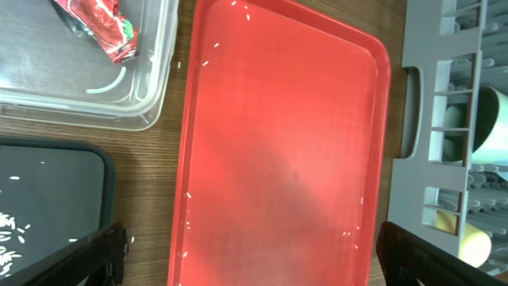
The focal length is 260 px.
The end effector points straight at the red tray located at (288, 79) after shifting 4.2 cm to the right and 0.4 cm up.
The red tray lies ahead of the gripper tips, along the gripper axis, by 24.9 cm.
